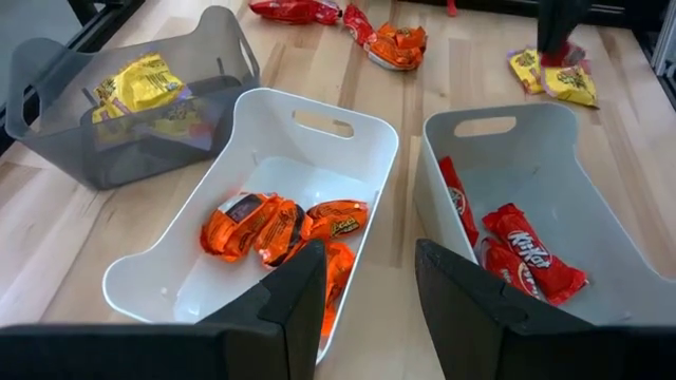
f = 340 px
To focus on the orange-wrapped candy at pixel (339, 216) instead of the yellow wrapper at pixel (524, 58), should a photographer set the lens farther or nearer?
(1) farther
(2) nearer
=> 2
Would the yellow wrapper at pixel (524, 58) survive a crop that discards everything to the right of the gripper?
(1) yes
(2) no
=> 2
If the orange-wrapped candy at pixel (339, 216) slides right in the image, does the sideways gap between it and the yellow wrapper at pixel (524, 58) get smaller?
(1) no
(2) yes
=> 2
Reading the image line by line, starting at the top like a page of text, which of the yellow wrapper at pixel (524, 58) or the orange-wrapped candy at pixel (339, 216) comes later?
(1) the orange-wrapped candy
(2) the yellow wrapper
=> 1
Of the yellow wrapper at pixel (524, 58) and the orange-wrapped candy at pixel (339, 216), is the yellow wrapper at pixel (524, 58) the one that isn't nearer the camera?
(1) yes
(2) no
=> 1
